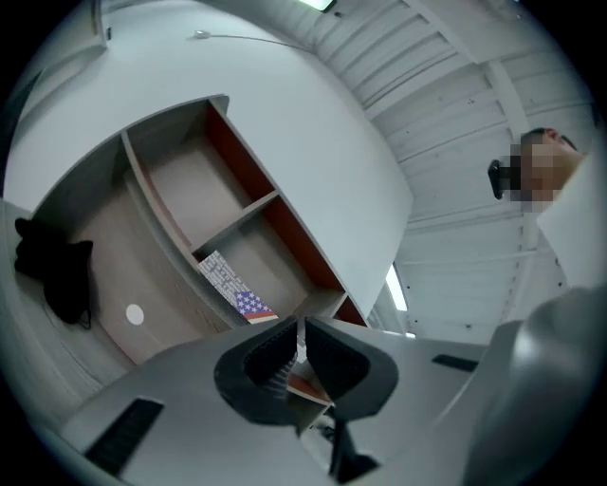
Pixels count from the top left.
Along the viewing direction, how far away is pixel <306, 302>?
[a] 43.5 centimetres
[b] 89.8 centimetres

[a]

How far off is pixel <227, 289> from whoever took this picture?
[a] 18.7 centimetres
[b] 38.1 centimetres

[a]

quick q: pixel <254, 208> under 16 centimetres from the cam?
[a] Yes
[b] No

[b]

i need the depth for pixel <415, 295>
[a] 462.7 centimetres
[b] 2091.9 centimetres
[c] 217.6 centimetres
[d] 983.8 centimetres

[c]

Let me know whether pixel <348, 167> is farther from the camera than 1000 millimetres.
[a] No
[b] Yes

[a]

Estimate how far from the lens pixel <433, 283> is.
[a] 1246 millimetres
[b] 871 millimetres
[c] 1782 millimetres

[c]

